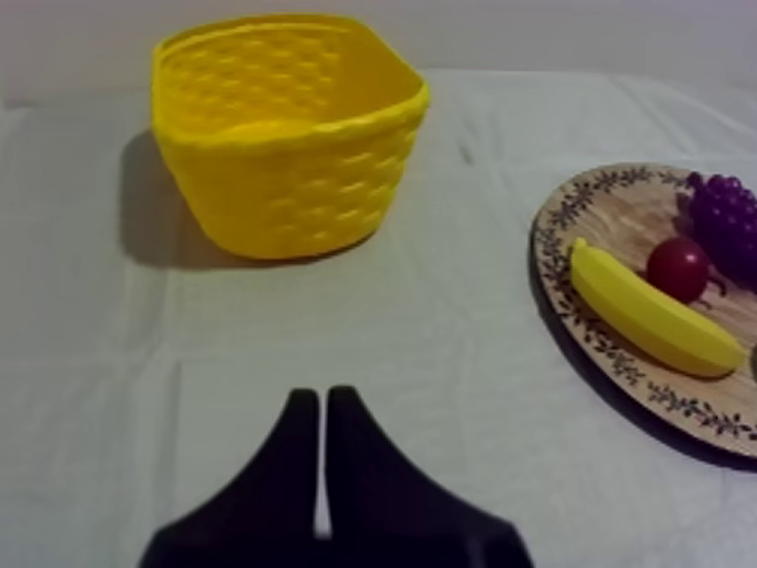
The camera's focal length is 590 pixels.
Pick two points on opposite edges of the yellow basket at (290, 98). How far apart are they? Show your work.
True span ≈ 16.9 cm
Opposite edges: (156, 136), (414, 136)
Span in pixels = 414 - 156 = 258 px
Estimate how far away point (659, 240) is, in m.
0.428
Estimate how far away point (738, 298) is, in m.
0.376
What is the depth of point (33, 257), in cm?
44.1
